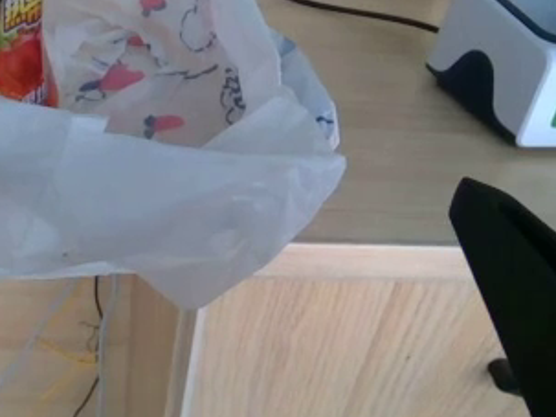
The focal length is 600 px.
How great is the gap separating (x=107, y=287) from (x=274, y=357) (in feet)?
1.891

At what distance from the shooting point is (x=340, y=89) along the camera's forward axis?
0.391 m

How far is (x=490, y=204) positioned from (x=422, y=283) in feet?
0.577

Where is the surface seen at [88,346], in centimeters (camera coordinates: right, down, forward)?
(-29.3, 21.4, 90.1)

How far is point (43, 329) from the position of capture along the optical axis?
2.838ft

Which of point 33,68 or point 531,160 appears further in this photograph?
point 531,160

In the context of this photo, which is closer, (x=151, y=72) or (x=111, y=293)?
(x=151, y=72)

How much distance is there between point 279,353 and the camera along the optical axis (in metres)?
0.305

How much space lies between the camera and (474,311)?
12.35 inches

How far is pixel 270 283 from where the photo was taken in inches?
10.91

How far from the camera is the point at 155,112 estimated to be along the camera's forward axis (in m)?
0.323

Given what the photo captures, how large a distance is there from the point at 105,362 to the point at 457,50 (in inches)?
28.44

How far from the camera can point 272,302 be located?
0.283 m

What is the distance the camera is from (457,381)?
344 millimetres

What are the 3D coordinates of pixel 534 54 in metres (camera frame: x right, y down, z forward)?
(0.135, -0.082, 0.354)

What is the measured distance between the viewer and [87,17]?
0.393 m

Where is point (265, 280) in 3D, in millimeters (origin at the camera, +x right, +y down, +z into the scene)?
(-7, 33, 275)

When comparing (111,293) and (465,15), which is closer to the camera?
(465,15)

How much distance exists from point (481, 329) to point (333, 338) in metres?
0.077

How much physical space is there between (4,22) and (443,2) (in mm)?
461

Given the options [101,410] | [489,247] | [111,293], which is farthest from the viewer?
[101,410]

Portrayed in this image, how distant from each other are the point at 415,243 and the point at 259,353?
92 mm

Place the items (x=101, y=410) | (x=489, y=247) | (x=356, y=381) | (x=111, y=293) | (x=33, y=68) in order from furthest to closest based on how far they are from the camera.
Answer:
(x=101, y=410) → (x=111, y=293) → (x=356, y=381) → (x=33, y=68) → (x=489, y=247)
